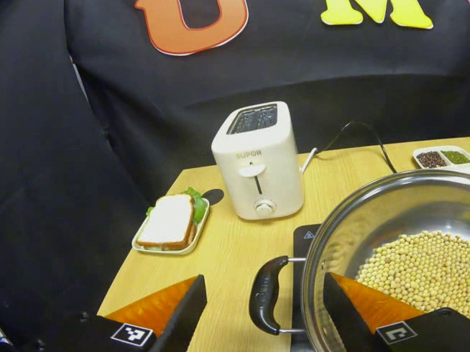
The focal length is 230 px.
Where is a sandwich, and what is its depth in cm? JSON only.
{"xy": [169, 222], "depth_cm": 33.8}
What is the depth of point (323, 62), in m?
0.45
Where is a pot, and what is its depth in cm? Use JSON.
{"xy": [428, 266], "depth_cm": 18.1}
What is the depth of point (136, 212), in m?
0.62
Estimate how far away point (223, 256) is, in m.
0.32
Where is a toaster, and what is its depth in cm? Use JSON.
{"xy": [259, 161], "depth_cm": 29.6}
